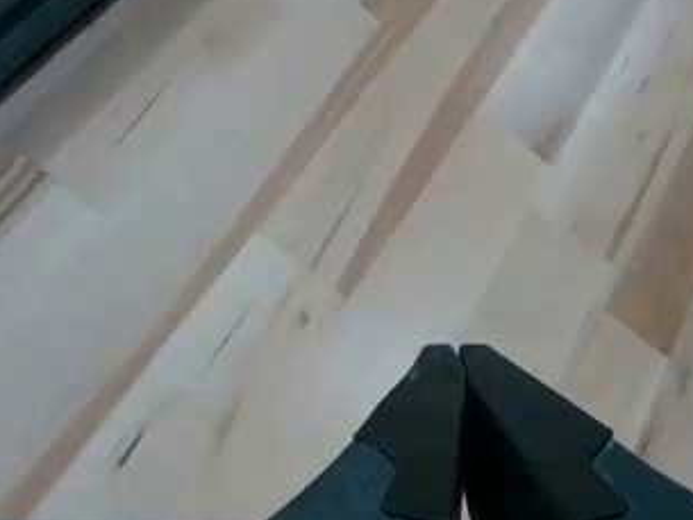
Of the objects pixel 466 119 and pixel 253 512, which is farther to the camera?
pixel 466 119

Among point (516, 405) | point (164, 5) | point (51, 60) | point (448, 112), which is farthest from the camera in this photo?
point (448, 112)

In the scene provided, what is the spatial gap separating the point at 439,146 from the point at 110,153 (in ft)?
0.44

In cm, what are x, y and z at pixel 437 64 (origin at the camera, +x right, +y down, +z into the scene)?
(4.1, -8.8, 32.9)

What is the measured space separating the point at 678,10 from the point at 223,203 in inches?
11.08

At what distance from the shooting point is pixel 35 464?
0.23 metres

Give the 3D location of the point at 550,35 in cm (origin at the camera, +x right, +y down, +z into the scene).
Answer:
(10.2, -11.1, 35.7)

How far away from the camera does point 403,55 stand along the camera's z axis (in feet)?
1.06

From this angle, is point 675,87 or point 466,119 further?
point 675,87

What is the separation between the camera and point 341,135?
0.991 ft

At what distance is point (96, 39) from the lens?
0.925 ft

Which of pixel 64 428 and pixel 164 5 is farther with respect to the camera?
pixel 164 5

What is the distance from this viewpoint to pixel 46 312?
0.25 metres

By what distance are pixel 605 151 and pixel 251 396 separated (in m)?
0.20

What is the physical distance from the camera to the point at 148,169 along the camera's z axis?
0.27 m

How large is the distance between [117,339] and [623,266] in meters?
0.22

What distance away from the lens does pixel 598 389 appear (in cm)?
30.2

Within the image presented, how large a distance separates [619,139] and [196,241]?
209mm

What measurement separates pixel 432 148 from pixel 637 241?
0.11 metres

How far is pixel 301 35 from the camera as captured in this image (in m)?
0.31

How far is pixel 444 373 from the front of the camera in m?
0.09

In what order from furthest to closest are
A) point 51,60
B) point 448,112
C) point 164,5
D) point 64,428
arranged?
point 448,112 → point 164,5 → point 51,60 → point 64,428

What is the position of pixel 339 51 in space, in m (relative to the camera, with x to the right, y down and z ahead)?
(-0.002, -0.089, 0.314)
